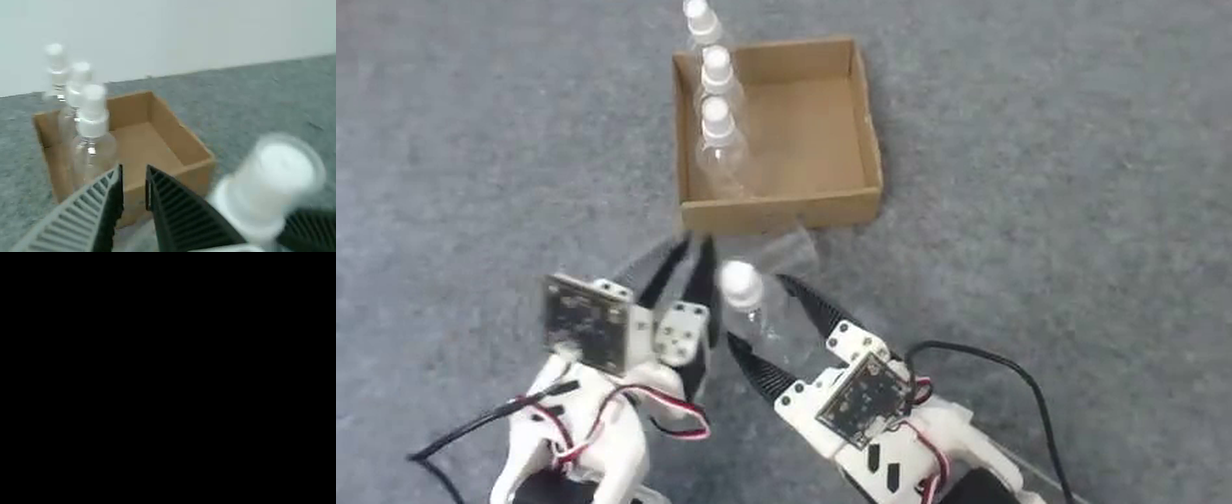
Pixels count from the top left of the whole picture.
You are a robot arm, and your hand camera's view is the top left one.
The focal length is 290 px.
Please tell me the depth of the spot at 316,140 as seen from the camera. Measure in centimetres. 51
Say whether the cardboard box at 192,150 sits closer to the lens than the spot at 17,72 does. Yes
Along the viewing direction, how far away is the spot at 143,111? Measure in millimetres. 489
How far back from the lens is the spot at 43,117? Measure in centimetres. 43
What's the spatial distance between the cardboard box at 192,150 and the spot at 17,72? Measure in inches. 13
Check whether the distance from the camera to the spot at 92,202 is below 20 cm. Yes
